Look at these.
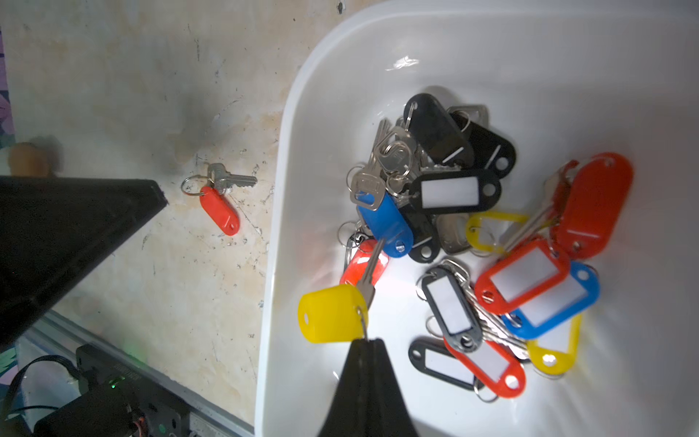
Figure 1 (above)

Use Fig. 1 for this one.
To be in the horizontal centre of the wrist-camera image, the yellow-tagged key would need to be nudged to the left.
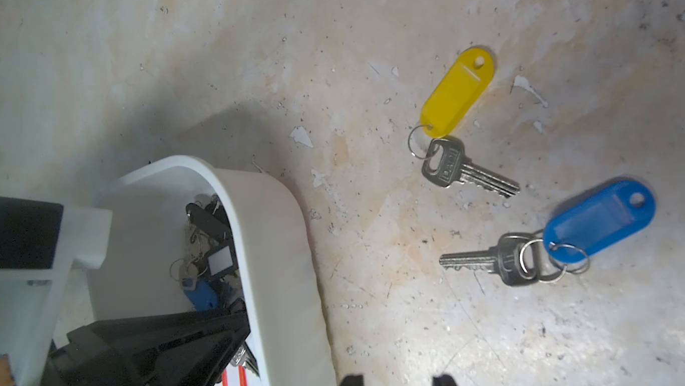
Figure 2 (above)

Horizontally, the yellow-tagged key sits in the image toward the right.
